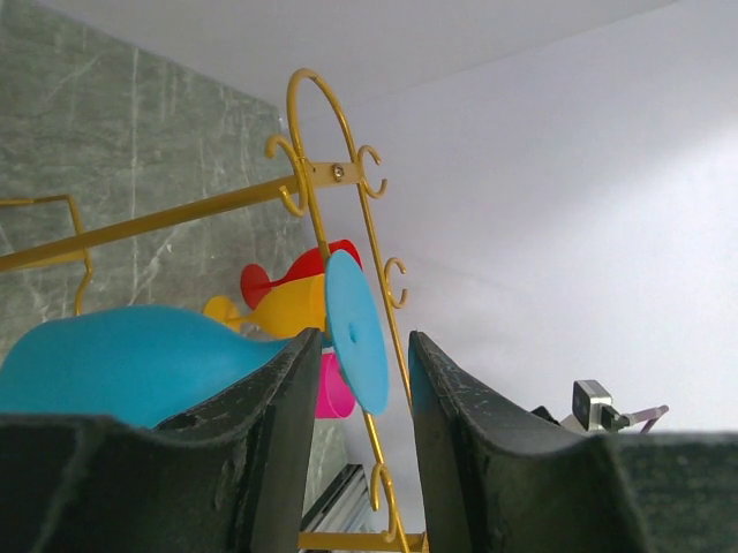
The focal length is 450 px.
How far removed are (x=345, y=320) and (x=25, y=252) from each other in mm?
267

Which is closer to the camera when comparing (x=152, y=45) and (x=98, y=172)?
(x=98, y=172)

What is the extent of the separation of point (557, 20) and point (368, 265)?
50.3 centimetres

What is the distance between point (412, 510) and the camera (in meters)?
0.92

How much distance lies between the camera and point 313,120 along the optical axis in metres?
0.88

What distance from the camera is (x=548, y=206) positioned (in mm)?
752

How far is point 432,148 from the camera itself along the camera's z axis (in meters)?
0.81

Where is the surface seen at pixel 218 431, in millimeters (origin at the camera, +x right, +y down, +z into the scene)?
(-23, 23, 69)

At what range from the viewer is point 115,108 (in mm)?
513

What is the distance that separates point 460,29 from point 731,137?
42.8 centimetres

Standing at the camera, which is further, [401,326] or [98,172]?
[401,326]

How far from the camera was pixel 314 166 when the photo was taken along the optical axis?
8.47 inches

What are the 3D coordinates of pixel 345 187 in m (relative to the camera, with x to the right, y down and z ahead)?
(-0.043, -0.179, 0.875)

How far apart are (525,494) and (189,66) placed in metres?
0.73

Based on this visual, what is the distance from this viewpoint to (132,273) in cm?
49.9

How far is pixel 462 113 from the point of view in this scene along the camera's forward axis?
2.560 ft

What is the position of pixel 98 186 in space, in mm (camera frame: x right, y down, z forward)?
(-287, -100, 477)

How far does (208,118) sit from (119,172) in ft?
0.66

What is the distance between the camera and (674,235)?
0.70 meters

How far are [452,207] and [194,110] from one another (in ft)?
1.47

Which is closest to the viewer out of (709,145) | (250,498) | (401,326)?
(250,498)

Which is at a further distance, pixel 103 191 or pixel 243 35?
pixel 243 35

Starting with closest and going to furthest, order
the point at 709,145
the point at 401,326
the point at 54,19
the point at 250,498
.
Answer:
1. the point at 250,498
2. the point at 54,19
3. the point at 709,145
4. the point at 401,326
